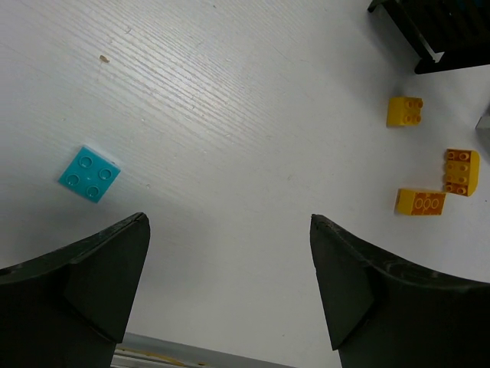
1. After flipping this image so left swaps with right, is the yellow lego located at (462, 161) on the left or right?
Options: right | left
left
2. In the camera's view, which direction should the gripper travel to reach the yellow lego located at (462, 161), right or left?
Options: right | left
right
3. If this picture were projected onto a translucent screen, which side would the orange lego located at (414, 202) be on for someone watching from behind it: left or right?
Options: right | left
left
